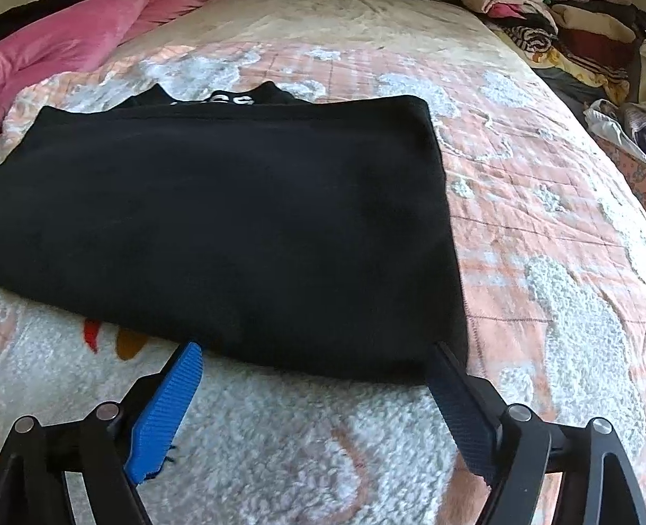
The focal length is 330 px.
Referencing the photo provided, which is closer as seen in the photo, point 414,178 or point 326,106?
point 414,178

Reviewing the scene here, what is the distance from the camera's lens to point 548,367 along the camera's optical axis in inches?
5.25

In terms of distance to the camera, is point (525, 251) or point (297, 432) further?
point (525, 251)

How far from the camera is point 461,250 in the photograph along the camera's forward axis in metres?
0.186

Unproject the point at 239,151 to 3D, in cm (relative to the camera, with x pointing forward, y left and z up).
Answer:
(19.3, 5.3, 7.0)

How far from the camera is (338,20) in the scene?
62.3 cm

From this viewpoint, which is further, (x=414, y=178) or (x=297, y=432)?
(x=414, y=178)

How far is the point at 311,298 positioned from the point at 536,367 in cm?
12.0

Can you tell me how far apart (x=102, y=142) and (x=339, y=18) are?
2.289 ft

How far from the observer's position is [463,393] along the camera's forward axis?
0.082 metres

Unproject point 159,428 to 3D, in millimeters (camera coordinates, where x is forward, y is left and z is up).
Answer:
(71, 44, -45)

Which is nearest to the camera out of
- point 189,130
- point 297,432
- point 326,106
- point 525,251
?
point 297,432

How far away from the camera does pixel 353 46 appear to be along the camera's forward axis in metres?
0.473

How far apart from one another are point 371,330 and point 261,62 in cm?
40.5

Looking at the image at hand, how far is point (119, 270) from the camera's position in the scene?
14.1cm

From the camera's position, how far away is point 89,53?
44.1cm

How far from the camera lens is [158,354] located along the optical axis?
143mm

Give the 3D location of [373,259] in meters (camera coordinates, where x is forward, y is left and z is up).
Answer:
(0.151, -0.023, 0.001)

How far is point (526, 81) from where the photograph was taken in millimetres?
441

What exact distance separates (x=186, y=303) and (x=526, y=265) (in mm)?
197

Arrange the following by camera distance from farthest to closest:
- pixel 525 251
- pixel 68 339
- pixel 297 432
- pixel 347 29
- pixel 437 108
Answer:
1. pixel 347 29
2. pixel 437 108
3. pixel 525 251
4. pixel 68 339
5. pixel 297 432

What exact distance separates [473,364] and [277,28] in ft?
2.350

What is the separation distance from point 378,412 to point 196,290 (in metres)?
0.095
